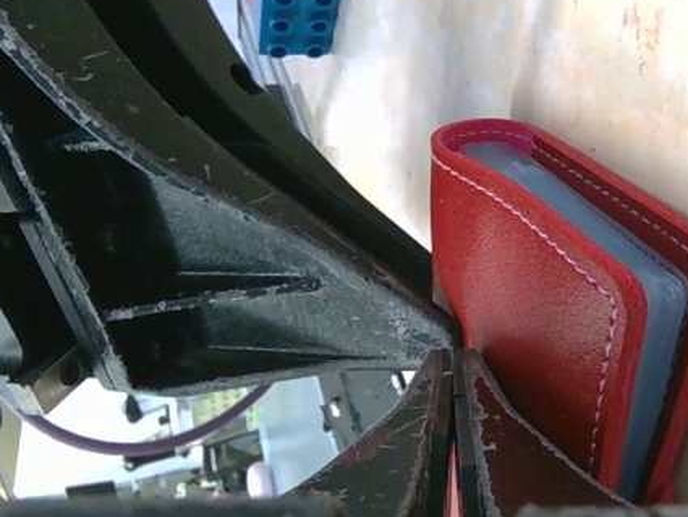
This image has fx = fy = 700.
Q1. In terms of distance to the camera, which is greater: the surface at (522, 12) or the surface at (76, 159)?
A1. the surface at (76, 159)

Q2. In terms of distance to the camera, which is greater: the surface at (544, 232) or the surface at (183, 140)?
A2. the surface at (183, 140)

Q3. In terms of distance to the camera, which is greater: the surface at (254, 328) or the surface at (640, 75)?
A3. the surface at (254, 328)

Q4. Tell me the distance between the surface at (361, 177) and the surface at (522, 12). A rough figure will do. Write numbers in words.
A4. six inches

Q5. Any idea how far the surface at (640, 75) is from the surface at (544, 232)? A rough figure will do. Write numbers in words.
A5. one inch

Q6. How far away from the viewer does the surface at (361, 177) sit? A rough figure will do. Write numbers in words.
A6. eleven inches

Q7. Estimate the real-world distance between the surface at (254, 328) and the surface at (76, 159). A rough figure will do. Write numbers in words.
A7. two inches

